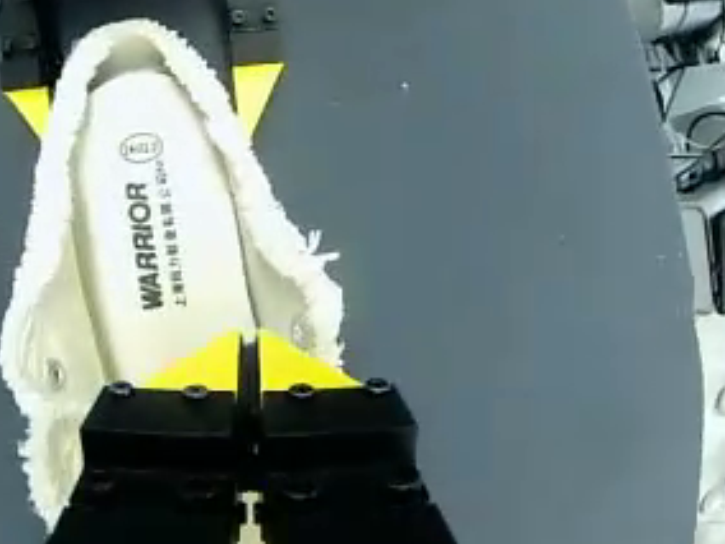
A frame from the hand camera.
distance from camera to the insole at x=151, y=259 (inches): 8
larger camera distance the point at x=473, y=481 or the point at x=192, y=310: point at x=473, y=481
front-most of the point at x=366, y=300, the point at x=90, y=261: point at x=90, y=261
depth of the point at x=289, y=386 (inches): 4
range to the point at x=174, y=399 (inches): 3
lens-to-point at x=662, y=44 distance (inches): 39
